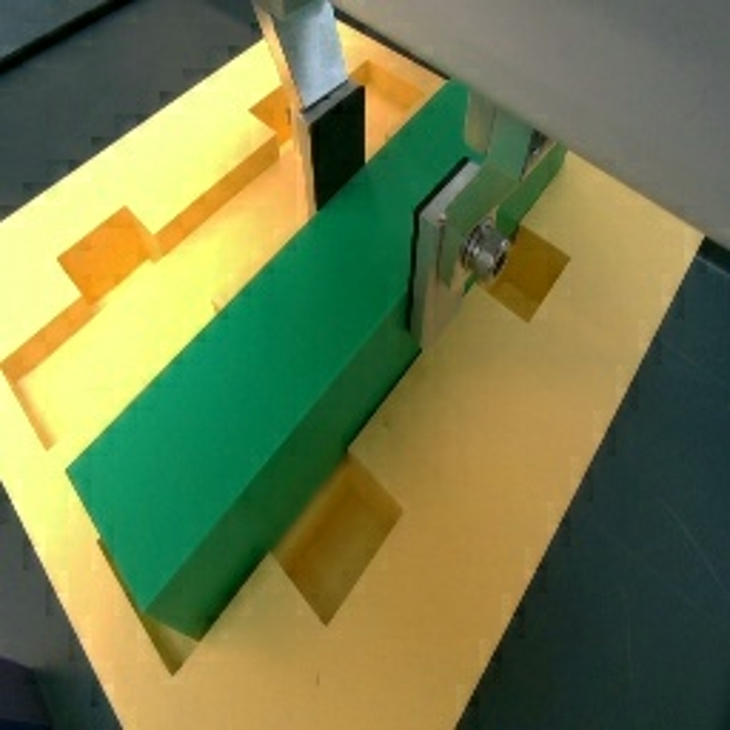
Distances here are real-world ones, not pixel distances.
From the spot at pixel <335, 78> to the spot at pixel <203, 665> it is 12.8 cm.
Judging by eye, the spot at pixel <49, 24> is 36.8 cm from the camera.
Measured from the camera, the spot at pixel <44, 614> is 17.4 cm away.
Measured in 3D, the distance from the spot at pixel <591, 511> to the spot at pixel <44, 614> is 22.3 cm.
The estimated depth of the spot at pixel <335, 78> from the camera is 13.2 cm.
